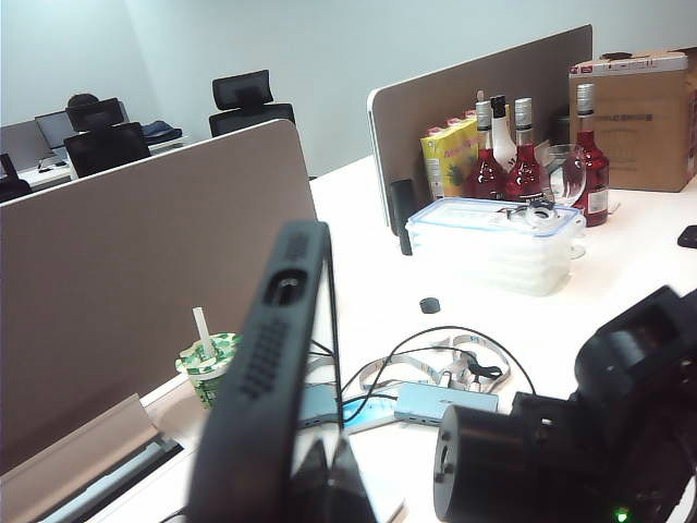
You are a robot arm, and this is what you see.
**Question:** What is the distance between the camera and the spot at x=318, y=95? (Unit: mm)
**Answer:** About 2928 millimeters.

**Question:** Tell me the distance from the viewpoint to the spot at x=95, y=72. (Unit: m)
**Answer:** About 4.169 meters.

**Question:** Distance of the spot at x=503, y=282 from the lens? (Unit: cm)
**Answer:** About 86.5 centimeters.

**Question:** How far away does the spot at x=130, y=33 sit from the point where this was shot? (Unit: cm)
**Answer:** About 429.6 centimeters.

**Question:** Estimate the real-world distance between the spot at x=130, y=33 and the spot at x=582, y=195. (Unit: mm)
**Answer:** About 4481 millimeters.

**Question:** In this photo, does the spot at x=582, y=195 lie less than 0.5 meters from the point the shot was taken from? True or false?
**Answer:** False.

